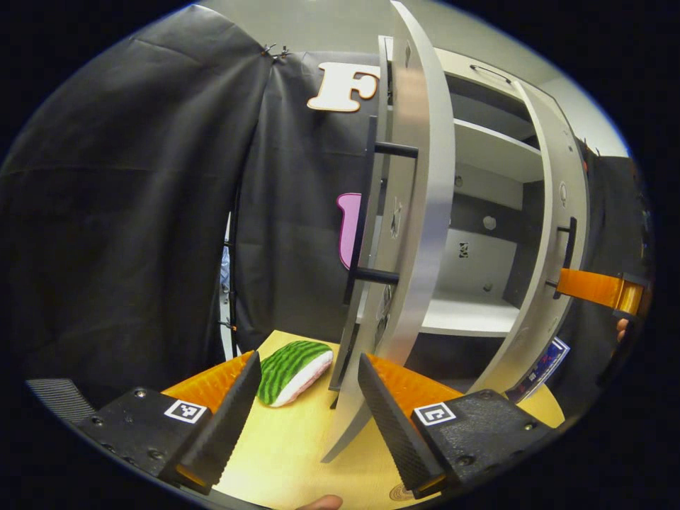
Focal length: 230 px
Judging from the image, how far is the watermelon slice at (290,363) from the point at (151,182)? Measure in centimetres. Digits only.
57.4
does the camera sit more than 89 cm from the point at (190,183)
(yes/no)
No.
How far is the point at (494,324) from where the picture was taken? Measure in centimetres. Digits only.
37.2
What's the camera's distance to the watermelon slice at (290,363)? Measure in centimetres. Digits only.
48.8
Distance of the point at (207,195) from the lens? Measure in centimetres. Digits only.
50.7
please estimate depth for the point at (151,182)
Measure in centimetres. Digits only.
32.7
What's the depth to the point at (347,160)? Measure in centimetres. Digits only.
65.1
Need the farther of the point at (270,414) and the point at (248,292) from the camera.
point at (248,292)
